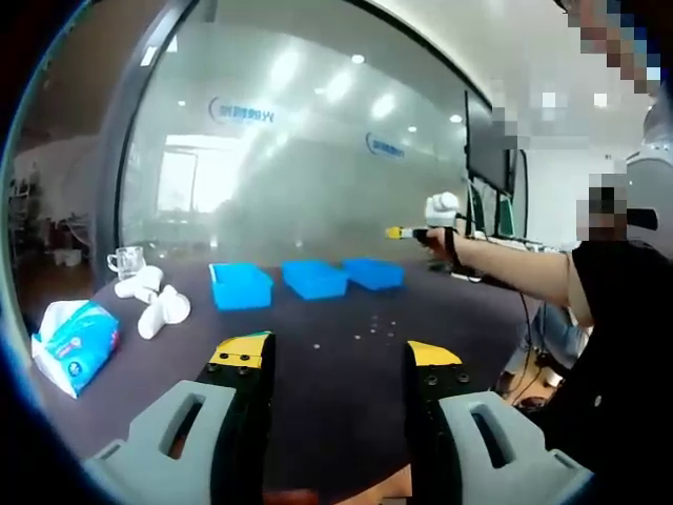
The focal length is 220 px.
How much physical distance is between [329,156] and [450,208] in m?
0.539

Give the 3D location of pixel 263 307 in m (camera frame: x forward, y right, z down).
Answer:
(0.414, -0.159, 0.128)

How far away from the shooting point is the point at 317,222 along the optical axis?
2.727 feet

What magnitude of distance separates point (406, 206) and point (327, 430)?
1049 mm

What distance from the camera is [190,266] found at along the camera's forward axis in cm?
60.1

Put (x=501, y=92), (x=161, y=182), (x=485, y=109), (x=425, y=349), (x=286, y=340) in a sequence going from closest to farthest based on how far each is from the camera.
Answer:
(x=425, y=349), (x=286, y=340), (x=161, y=182), (x=485, y=109), (x=501, y=92)

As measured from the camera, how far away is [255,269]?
51.3 cm

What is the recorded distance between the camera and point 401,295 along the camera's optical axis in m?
0.555

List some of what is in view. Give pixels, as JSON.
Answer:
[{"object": "blue tissue pack", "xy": [68, 342]}, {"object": "frosted glass wall", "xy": [294, 179]}, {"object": "glass cup", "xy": [126, 261]}]

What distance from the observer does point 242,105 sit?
1.968 ft

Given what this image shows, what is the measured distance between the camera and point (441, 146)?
1.189 m

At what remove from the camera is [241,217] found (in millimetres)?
679

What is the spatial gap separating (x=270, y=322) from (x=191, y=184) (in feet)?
1.709

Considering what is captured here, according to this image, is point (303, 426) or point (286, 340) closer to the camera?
point (303, 426)

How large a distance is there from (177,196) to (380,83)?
3.283 feet

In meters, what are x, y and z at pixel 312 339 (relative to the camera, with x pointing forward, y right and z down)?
(0.322, -0.046, 0.148)

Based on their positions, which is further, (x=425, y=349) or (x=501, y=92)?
(x=501, y=92)

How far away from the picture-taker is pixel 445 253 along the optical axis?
0.442m
